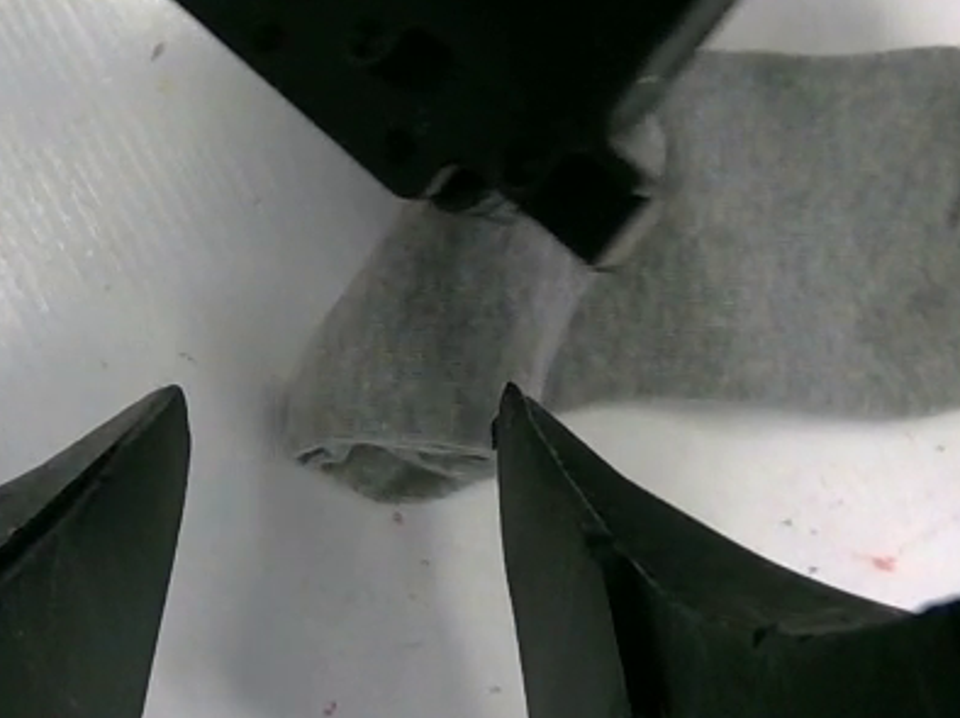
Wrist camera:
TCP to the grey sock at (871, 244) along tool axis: 68 mm
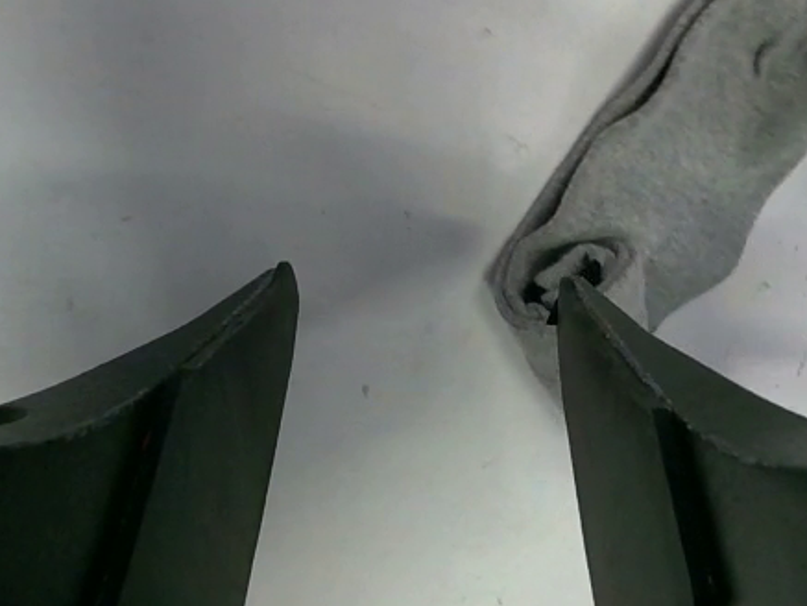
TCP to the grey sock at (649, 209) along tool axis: 56 mm
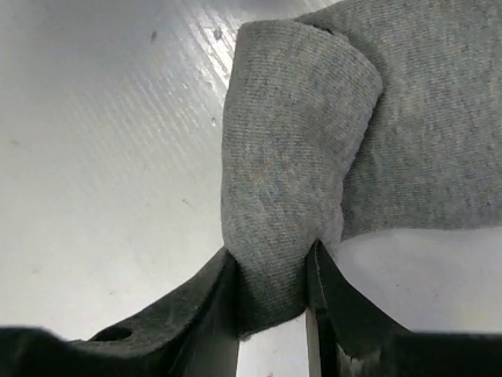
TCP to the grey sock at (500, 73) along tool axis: 36 mm
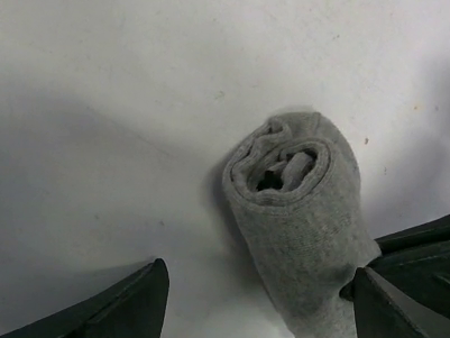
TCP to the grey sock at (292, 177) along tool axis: 26 mm
